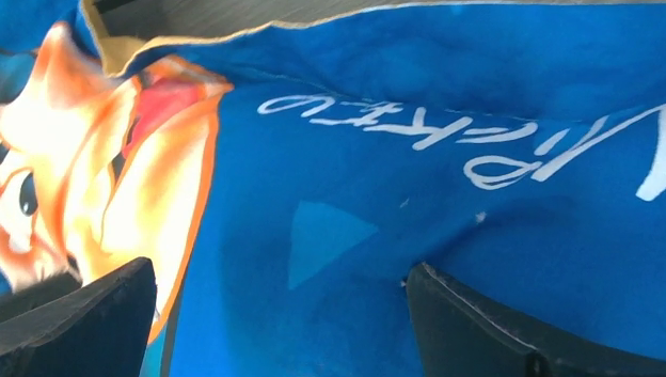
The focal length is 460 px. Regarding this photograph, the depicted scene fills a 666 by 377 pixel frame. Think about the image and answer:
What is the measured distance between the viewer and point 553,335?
89 millimetres

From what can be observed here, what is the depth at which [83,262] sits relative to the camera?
24.4cm

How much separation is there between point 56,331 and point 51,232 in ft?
0.743

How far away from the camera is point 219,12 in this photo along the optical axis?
0.433m

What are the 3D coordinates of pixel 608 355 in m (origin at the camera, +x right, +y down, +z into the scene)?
(0.045, 0.027, 0.078)

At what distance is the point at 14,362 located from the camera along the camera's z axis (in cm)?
6.7

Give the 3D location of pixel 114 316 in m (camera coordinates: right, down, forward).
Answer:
(-0.054, 0.032, 0.109)

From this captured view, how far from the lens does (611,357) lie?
76mm

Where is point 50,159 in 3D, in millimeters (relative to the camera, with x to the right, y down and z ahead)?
(-177, -18, 274)

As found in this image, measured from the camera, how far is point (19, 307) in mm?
276

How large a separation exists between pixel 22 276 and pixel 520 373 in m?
0.319

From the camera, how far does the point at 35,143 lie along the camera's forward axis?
28.3 centimetres

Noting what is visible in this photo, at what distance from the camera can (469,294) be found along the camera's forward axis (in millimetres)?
113

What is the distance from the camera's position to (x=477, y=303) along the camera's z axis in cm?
10.6
